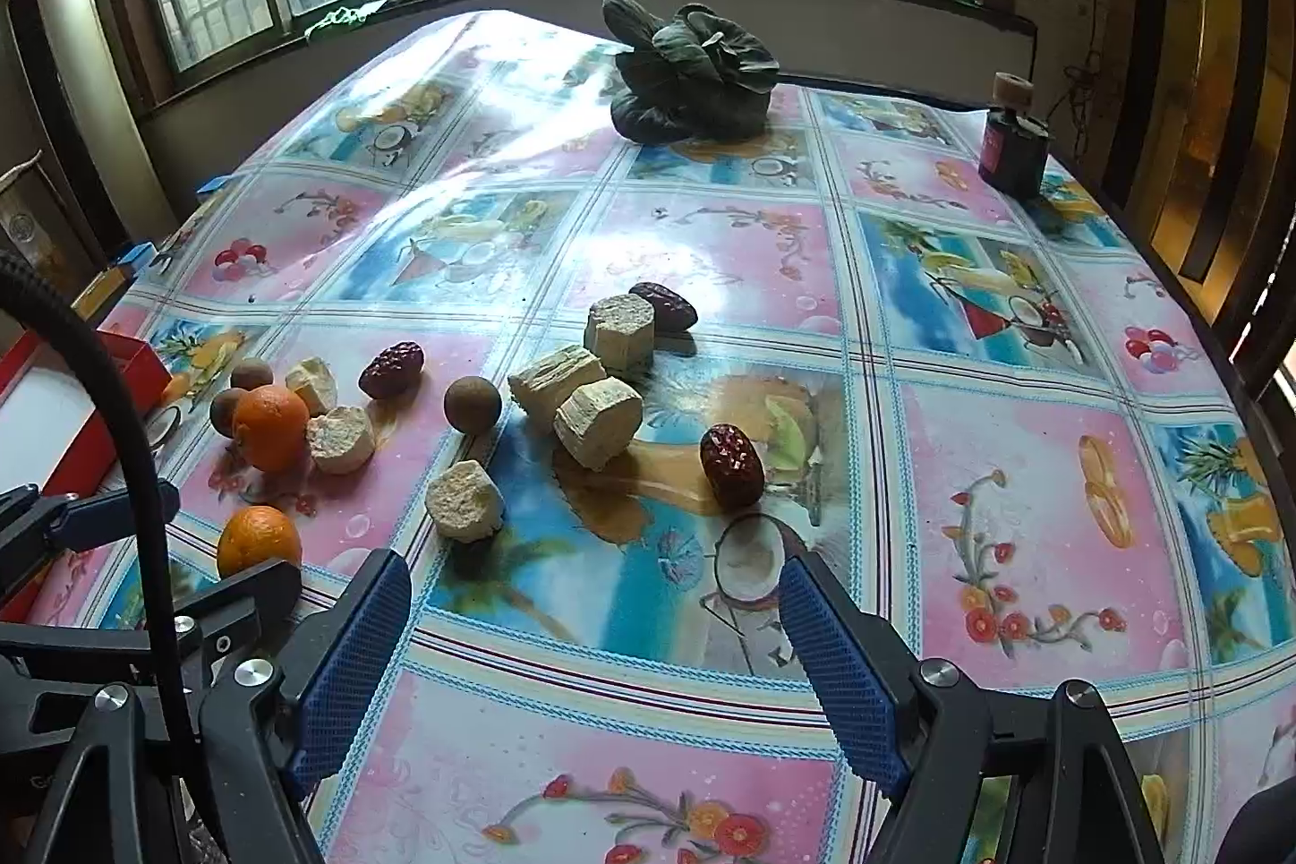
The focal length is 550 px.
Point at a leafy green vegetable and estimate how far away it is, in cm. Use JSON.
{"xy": [691, 77], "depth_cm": 35.9}
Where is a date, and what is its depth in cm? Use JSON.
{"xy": [729, 465], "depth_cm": 16.5}
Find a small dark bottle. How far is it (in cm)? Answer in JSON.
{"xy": [1013, 135], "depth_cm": 27.8}
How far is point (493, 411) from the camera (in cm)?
19.7
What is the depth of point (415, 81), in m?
0.425
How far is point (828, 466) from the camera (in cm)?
17.9
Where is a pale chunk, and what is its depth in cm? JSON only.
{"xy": [465, 499], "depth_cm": 17.1}
